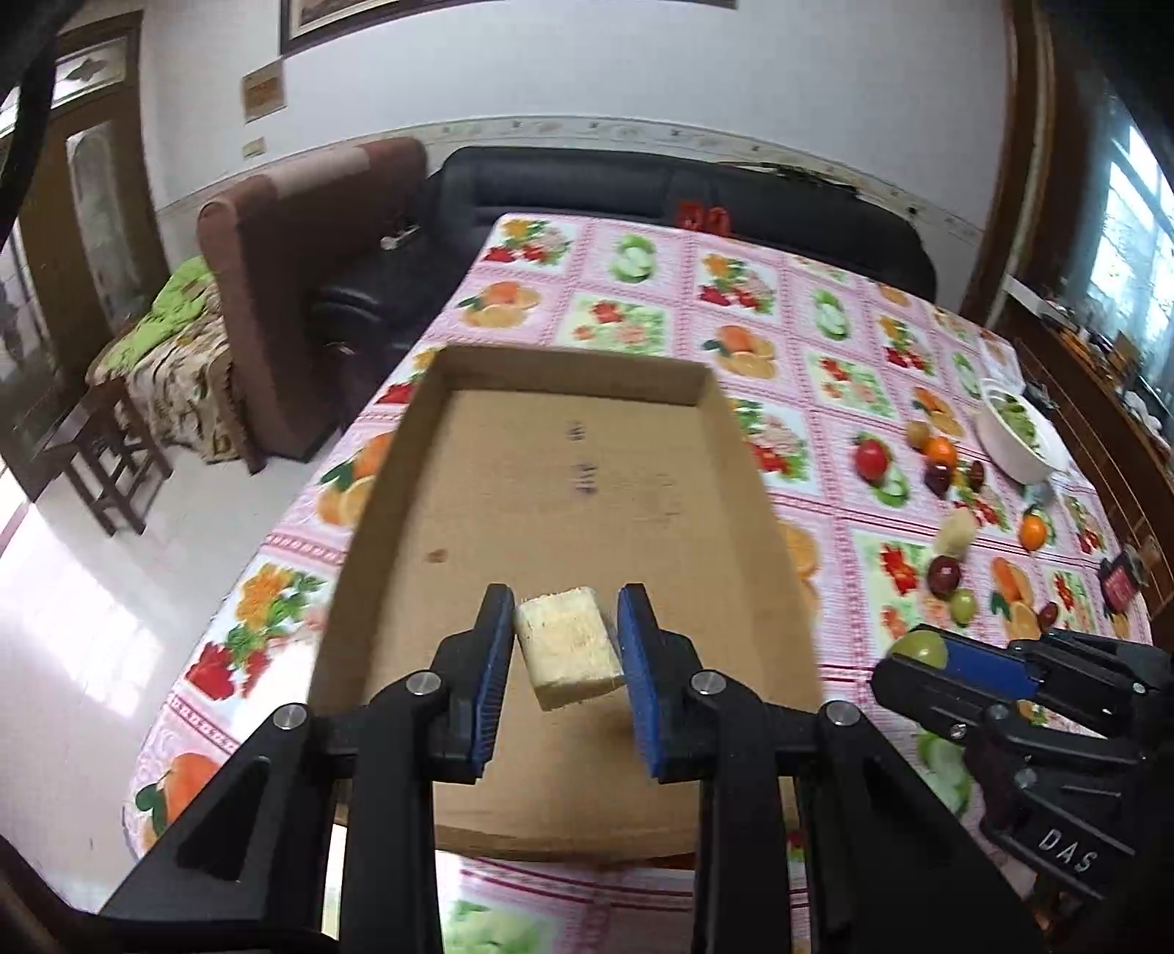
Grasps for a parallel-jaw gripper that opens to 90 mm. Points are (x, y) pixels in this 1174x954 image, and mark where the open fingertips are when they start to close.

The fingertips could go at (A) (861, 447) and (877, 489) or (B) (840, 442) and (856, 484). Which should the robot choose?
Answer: A

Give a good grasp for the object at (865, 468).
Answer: [[834, 456], [899, 477]]

